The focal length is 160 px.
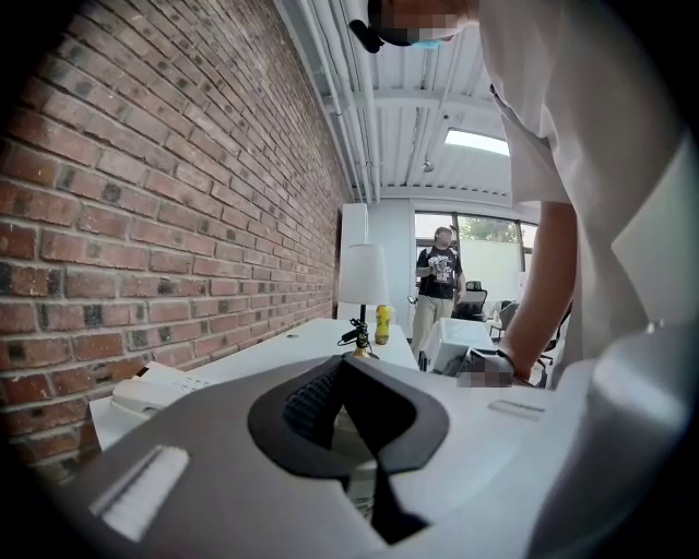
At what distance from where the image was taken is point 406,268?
3052 mm

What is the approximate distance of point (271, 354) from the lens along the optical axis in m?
0.53

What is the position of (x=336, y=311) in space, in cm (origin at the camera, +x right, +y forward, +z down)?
(-12.1, 198.1, 41.6)

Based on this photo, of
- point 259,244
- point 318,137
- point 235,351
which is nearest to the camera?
point 235,351

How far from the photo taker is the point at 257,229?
0.60m

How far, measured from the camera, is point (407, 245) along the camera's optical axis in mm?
3091

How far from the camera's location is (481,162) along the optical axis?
2.02 m

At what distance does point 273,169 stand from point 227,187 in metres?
0.30

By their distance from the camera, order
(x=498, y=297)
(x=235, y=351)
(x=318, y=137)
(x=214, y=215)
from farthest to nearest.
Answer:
(x=498, y=297) > (x=318, y=137) > (x=235, y=351) > (x=214, y=215)

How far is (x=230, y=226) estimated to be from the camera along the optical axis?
1.556 ft

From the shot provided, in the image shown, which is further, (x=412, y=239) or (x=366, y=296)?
(x=412, y=239)

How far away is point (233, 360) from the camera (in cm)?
43.2

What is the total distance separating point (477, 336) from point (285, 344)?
2.209 ft

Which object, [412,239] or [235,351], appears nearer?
[235,351]

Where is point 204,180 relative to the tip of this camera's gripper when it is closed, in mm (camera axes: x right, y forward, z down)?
(-415, 233, -332)

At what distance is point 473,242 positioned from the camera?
3.16m

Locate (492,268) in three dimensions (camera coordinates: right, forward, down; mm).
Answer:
(3316, 3049, -222)

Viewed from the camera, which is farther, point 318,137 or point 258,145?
point 318,137

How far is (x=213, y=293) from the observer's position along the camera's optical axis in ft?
1.38

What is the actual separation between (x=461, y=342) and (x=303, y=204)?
1072 mm

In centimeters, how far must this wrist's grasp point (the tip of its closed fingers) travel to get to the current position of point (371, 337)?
77.4

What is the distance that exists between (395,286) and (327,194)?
2161 millimetres

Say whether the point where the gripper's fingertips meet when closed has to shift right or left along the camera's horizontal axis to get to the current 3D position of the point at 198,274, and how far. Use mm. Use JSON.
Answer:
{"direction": "left", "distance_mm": 421}

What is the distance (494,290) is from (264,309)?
437.4 cm

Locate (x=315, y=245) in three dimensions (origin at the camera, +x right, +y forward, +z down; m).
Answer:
(-0.242, 1.228, -0.249)

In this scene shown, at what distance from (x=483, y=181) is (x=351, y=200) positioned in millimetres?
2852

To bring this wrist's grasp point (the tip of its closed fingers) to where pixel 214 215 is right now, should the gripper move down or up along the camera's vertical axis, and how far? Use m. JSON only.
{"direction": "up", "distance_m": 0.241}
